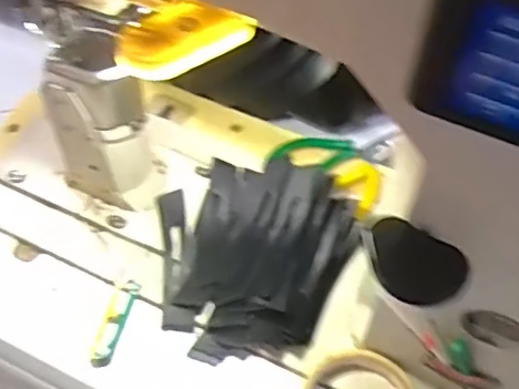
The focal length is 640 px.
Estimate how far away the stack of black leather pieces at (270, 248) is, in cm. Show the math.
Edges: (216, 159), (216, 364)
True size ≈ 18.1 cm
Size in the image = 364 − 159 = 205 px
Depth = focal length × true size ÷ size in the image = 640 × 18.1 ÷ 205 = 56.5 cm
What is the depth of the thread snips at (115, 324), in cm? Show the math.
Edges: (130, 280), (94, 367)
True size ≈ 7.8 cm
Size in the image = √((130 − 94)² + (367 − 280)²) = 94 px
Depth = focal length × true size ÷ size in the image = 640 × 7.8 ÷ 94 = 53.1 cm
